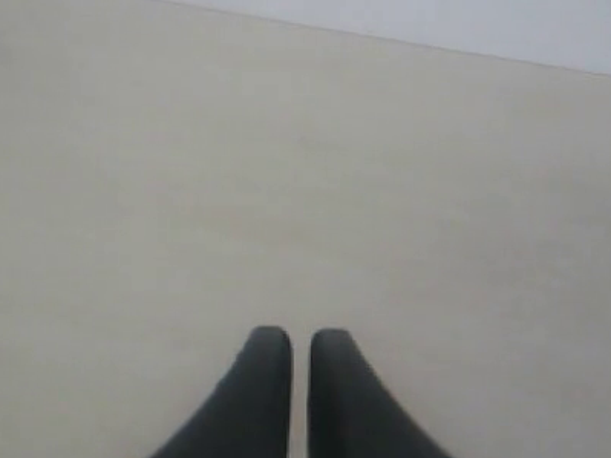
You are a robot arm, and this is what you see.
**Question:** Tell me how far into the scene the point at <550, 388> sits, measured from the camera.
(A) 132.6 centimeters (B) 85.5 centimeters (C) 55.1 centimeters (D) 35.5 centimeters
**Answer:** D

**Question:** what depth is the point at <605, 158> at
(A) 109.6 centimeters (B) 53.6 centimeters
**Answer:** B

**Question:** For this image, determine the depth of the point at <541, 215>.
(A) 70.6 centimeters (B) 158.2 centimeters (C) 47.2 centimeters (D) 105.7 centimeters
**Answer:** C

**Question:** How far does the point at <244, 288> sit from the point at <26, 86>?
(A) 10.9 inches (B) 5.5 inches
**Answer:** A

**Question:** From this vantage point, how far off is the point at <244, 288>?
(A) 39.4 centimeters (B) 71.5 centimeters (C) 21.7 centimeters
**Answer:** A

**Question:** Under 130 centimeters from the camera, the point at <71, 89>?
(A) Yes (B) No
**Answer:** A

